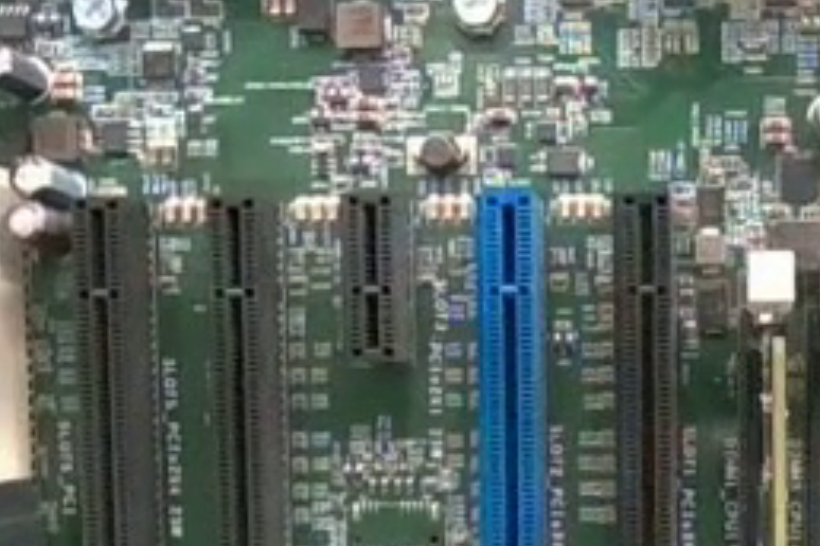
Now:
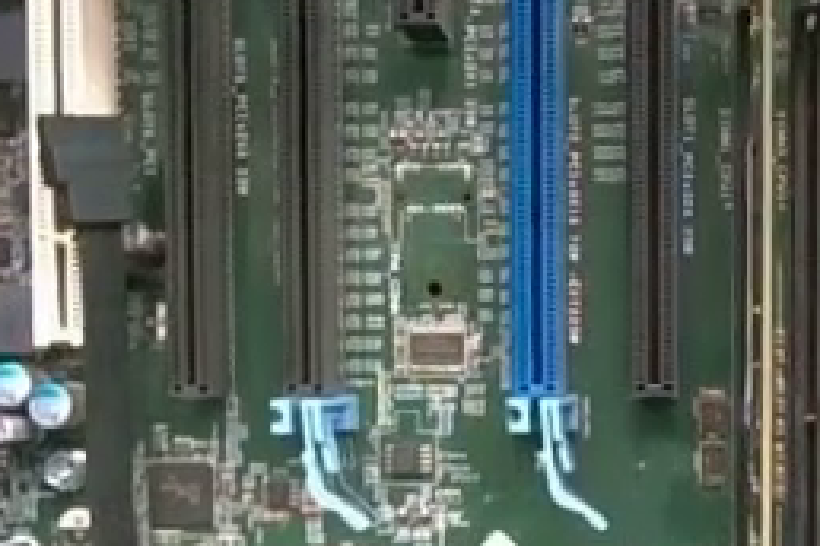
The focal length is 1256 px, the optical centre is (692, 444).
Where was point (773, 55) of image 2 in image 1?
[787, 382]
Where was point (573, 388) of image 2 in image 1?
out of view
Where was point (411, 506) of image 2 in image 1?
out of view
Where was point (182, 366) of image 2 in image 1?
out of view
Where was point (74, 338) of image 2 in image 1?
out of view
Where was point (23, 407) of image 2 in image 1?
out of view
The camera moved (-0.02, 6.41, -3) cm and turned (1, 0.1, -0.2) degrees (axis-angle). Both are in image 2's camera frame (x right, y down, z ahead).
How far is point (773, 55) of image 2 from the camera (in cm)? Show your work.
Match in image 1: (787, 382)
Lens distortion: small
Without the rotation = (787, 382) rotated by (-1, -0.1, 0.2) degrees = (785, 404)
Parallax in y = 404 - 55 = 349 px
Pixels from centre = 404 - 444 = -40 px
Depth = (focal length · move down - pixels from centre · move ahead) / parallax = (1256 · 6.41 - (-40) · (-3)) / 349 = (8050.96 - 120) / 349 = 7930.96 / 349 = 22.7 cm
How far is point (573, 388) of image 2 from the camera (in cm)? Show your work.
Match in image 1: out of view, so can't triangulate
Depth by eye ≈ 23.2 cm
